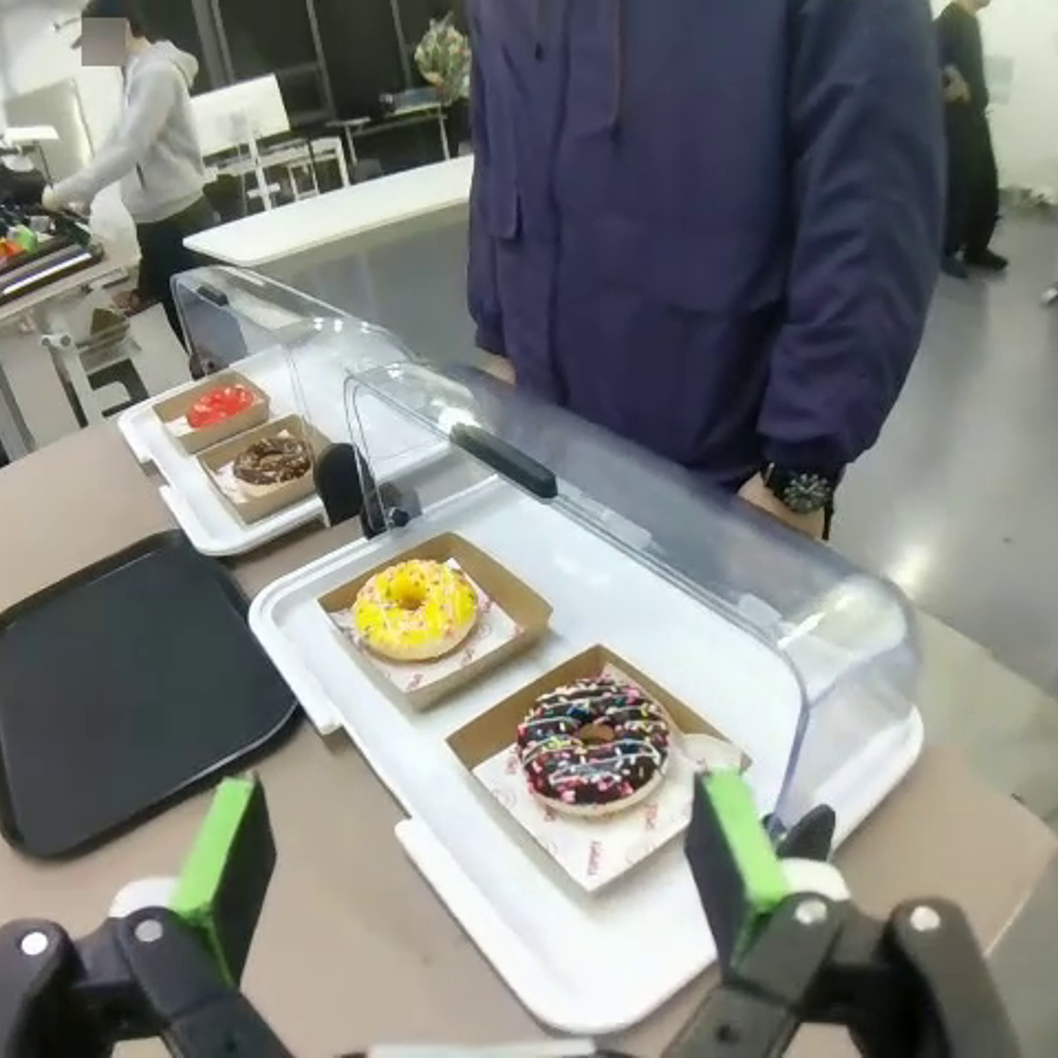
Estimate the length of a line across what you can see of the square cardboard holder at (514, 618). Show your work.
Real size ≈ 13.5 cm
Opposite edges: (358, 662), (510, 572)
Size in the image = √((510 - 358)² + (662 - 572)²) = 177 px
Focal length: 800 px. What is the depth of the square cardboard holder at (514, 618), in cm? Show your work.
Distance from the camera = focal length × real size / size in the image = 800 × 13.5 / 177 = 61.0 cm
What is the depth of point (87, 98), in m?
3.78
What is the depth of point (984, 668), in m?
1.35
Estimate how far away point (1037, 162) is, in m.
3.31
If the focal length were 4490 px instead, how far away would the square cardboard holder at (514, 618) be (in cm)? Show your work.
Distance from the camera = focal length × real size / size in the image = 4490 × 13.5 / 177 = 342.5 cm
